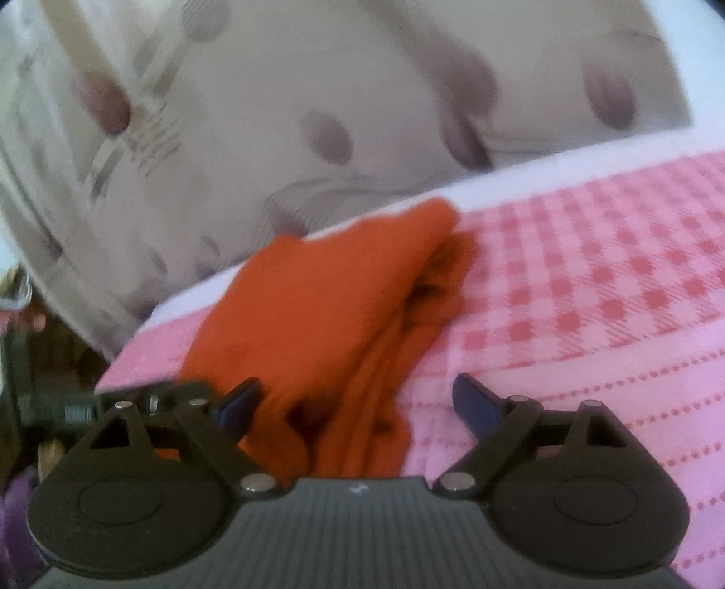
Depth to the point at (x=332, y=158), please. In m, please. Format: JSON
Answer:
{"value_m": 0.380}
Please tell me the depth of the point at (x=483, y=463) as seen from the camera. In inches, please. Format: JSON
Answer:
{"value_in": 2.5}
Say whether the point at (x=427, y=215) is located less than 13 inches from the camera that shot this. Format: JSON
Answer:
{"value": true}
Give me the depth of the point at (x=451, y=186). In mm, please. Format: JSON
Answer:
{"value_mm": 333}
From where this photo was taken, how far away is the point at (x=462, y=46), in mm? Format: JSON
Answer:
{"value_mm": 214}
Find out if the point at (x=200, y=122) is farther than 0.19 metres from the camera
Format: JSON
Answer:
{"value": true}
